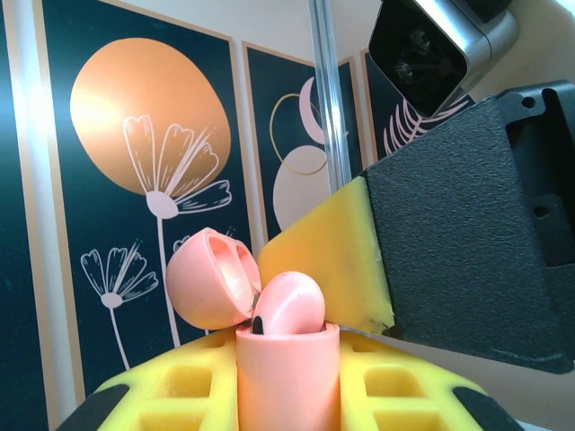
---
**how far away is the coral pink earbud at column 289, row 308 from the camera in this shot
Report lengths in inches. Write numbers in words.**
Three inches

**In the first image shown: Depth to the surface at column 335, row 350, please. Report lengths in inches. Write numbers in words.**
Three inches

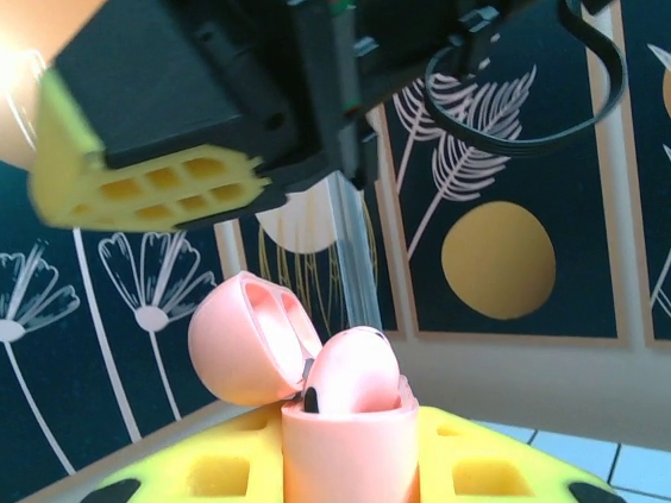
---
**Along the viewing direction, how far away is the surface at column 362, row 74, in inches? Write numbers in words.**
Five inches

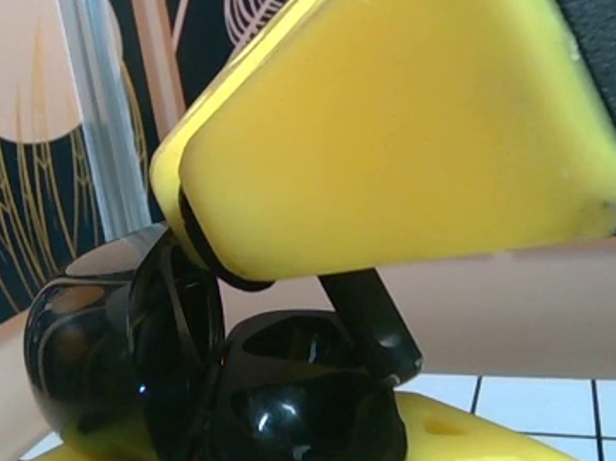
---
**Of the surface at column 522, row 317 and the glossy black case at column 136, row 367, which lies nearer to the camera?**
The glossy black case at column 136, row 367

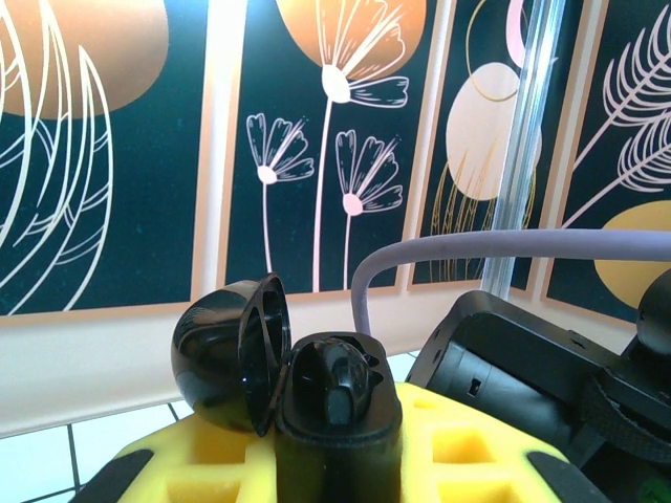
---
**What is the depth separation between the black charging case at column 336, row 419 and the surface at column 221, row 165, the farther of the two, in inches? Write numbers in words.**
Seventeen inches

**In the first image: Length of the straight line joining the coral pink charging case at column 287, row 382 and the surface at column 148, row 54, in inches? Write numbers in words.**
Twenty-five inches

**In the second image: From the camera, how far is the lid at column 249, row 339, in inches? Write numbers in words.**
Three inches

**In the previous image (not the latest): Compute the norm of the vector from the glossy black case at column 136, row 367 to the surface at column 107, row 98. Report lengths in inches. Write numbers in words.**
Thirty-one inches

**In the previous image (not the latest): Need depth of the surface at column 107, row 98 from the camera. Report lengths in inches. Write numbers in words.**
Thirty-one inches

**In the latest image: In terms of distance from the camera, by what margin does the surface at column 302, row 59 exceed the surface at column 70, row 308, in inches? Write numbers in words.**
Four inches

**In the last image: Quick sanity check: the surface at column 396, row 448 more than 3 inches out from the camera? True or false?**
False

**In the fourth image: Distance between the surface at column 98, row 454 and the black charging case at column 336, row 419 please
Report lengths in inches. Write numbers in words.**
Seventeen inches

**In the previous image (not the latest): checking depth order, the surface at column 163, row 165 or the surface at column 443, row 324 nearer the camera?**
The surface at column 163, row 165

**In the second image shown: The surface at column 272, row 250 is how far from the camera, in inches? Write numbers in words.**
Twenty-nine inches

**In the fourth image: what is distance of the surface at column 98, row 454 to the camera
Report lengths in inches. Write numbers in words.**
Fifteen inches

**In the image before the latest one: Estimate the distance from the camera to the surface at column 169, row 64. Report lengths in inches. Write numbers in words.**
Thirty inches

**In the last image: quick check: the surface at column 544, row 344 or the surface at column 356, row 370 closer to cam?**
The surface at column 356, row 370

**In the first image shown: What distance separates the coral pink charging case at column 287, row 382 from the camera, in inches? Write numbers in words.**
Three inches

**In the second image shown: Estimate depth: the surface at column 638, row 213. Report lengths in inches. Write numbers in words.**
Twenty-three inches

